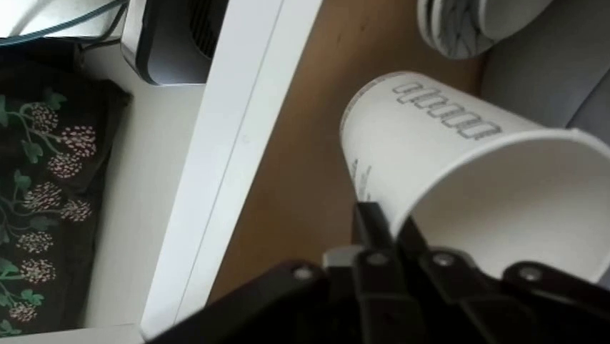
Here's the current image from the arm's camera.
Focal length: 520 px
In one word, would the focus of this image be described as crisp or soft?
Soft
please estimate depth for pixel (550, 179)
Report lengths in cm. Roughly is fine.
18
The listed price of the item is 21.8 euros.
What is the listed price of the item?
The listed price of the item is 21.8 euros.
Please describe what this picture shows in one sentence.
The picture shows a black gripper at a white printed cup above a brown surface with a white edge, with a dark floral-patterned fabric to the left.
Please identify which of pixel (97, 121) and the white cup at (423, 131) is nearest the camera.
white cup at (423, 131)
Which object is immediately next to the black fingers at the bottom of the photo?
A white cup with dark printed markings is immediately next to the black fingers.
